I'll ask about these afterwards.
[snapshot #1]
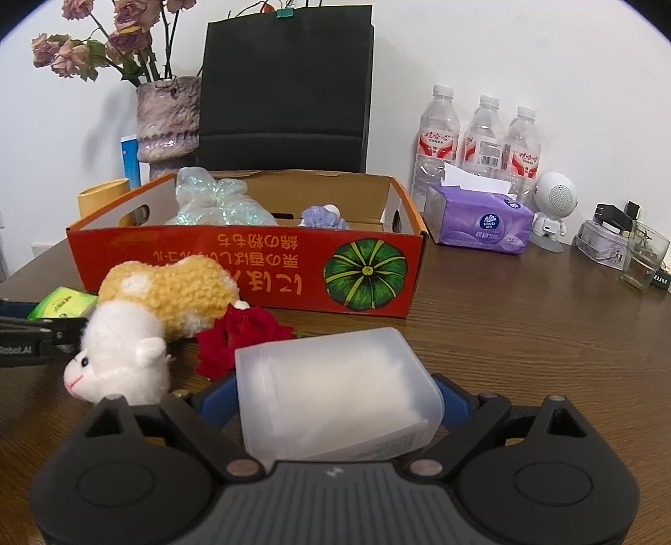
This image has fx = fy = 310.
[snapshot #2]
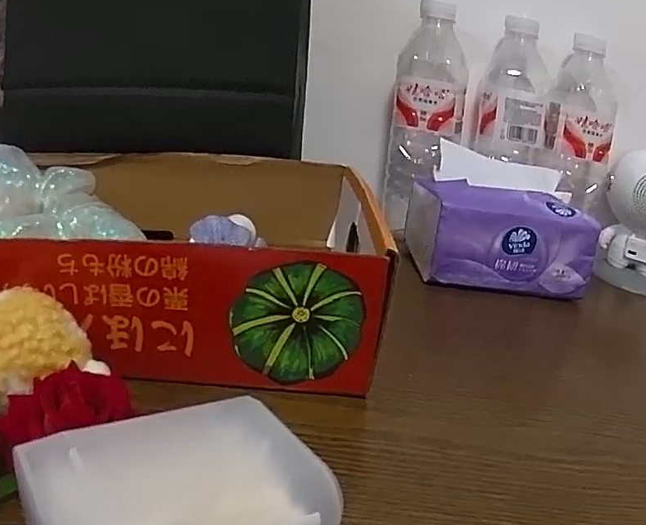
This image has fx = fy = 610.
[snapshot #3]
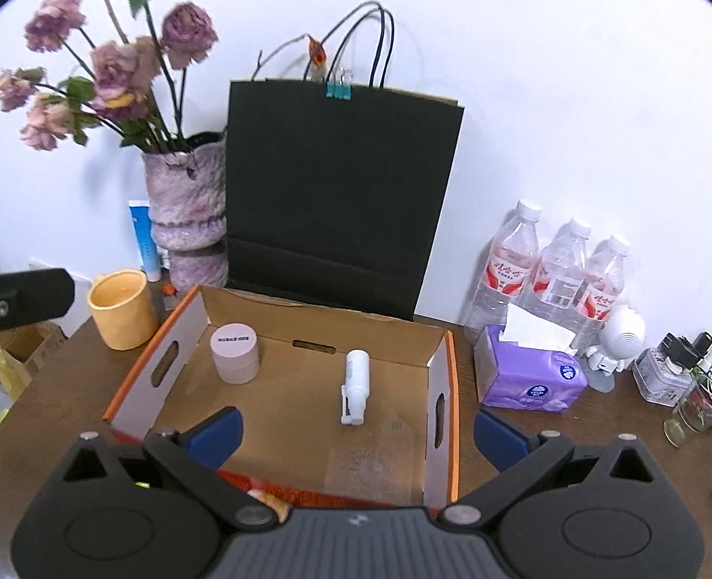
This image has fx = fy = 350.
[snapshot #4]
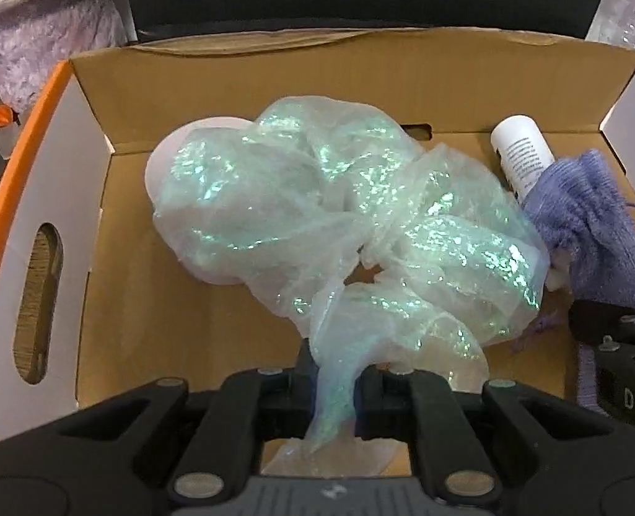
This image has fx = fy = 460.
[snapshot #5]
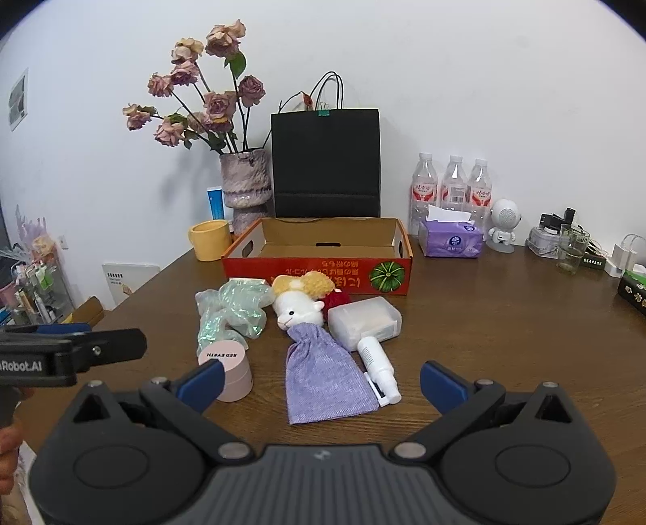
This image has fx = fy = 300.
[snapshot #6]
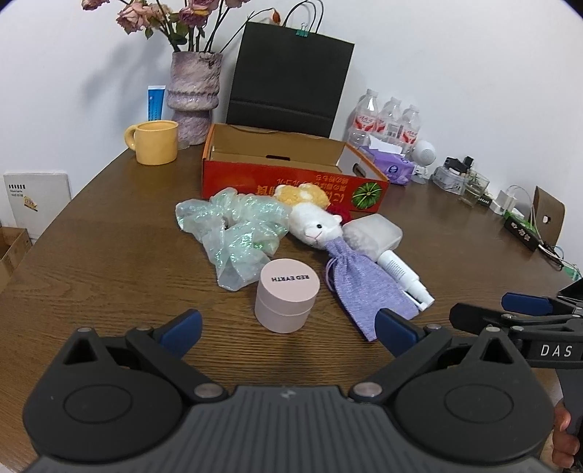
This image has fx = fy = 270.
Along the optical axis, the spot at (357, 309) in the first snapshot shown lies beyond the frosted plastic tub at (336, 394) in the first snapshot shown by 13.0 cm.
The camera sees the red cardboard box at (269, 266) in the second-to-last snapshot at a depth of 51.0 cm.
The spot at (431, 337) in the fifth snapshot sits 41.2 cm from the camera.
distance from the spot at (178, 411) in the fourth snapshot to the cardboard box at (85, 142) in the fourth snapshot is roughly 18.0 cm
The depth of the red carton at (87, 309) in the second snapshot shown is 26.6 cm.
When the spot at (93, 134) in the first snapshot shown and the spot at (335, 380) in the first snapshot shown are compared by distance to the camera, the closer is the spot at (335, 380) in the first snapshot shown.
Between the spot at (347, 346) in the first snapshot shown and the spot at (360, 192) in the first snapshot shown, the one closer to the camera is the spot at (347, 346) in the first snapshot shown.
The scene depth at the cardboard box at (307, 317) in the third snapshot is 44.4 cm.
